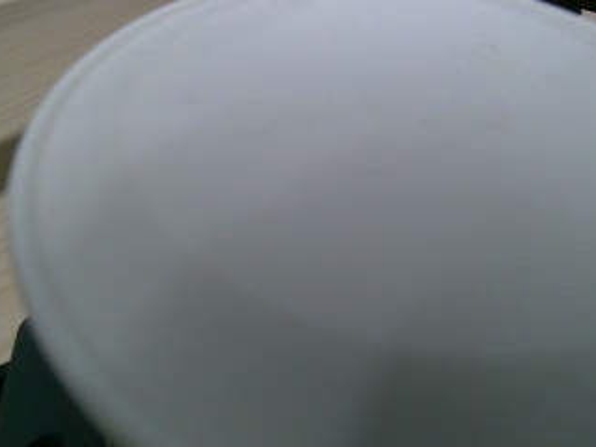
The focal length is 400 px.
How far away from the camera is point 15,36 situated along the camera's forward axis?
298mm

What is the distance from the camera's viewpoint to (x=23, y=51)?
28.5cm

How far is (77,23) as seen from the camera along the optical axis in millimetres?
315

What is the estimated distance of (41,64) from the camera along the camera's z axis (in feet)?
0.906

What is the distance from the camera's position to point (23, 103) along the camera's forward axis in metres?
0.246
